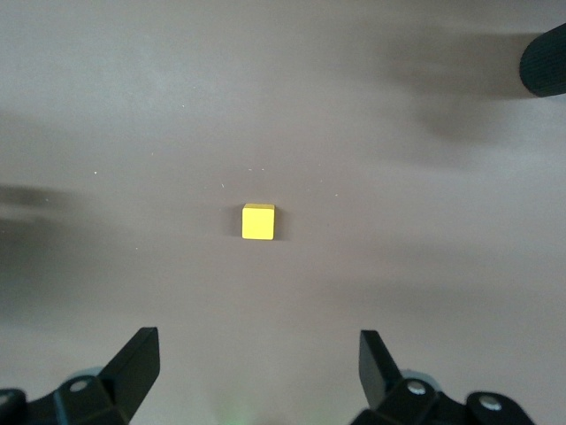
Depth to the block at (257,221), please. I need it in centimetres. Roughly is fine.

Approx. 54 cm.

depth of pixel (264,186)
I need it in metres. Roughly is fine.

Approx. 0.58 m.

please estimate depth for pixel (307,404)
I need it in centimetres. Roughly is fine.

Approx. 66 cm.

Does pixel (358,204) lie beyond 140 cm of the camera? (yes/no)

No.

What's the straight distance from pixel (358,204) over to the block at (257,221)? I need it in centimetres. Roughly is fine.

Approx. 18 cm.

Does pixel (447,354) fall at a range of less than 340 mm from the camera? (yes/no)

No.

